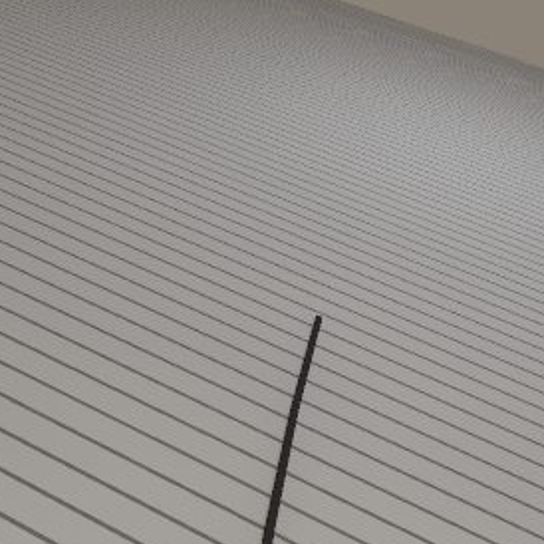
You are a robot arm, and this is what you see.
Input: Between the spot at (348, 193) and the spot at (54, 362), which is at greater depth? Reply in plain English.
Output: Between the spot at (348, 193) and the spot at (54, 362), the more distant from the lens is the spot at (348, 193).
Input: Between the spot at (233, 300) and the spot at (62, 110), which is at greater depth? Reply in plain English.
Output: Between the spot at (233, 300) and the spot at (62, 110), the more distant from the lens is the spot at (62, 110).
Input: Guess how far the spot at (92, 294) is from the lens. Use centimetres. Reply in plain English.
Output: The spot at (92, 294) appears at a camera distance of 36.5 centimetres.
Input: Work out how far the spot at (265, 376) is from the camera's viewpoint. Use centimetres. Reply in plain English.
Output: In this image, the depth of the spot at (265, 376) is roughly 33.2 centimetres.
